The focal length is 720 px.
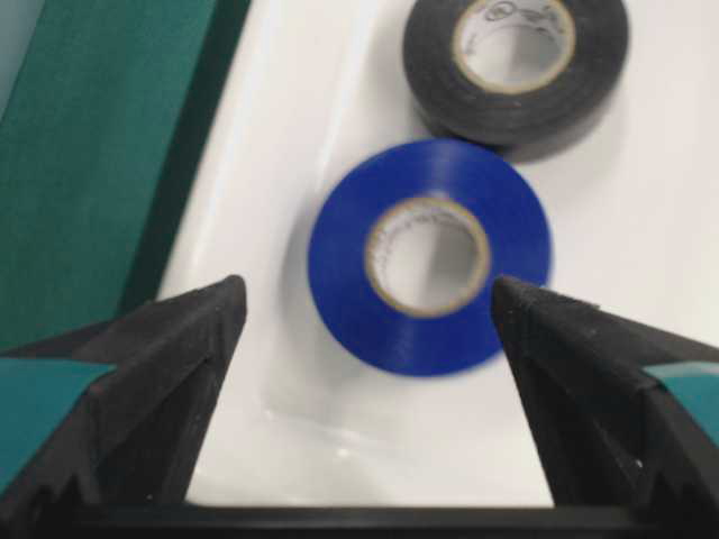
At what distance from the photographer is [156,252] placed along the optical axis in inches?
9.94

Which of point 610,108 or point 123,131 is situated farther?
point 123,131

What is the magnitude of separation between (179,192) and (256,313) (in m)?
0.057

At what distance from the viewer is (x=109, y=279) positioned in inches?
9.97

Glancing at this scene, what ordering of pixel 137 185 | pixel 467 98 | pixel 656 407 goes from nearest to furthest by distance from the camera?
1. pixel 656 407
2. pixel 467 98
3. pixel 137 185

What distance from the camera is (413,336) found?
0.214 m

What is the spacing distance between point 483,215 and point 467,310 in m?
0.029

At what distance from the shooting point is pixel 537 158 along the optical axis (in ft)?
0.753

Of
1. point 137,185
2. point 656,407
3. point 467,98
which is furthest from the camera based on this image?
point 137,185

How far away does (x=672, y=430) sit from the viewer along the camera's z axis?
8.6 centimetres

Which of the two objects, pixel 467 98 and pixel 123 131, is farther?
pixel 123 131

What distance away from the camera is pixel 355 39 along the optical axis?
24.9cm

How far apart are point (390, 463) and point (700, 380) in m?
0.142

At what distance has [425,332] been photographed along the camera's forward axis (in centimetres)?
21.3

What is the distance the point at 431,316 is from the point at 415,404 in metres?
0.032

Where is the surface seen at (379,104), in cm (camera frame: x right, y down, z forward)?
(1.1, -5.5, 24.4)

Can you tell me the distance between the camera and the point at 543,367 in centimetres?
13.6

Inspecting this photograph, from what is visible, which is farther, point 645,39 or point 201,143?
point 201,143

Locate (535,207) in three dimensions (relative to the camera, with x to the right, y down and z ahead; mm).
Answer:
(56, -17, 214)

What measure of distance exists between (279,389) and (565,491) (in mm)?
128

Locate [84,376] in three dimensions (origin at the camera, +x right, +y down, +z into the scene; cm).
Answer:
(-3.6, 1.6, 9.9)

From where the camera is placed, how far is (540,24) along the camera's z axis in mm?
229
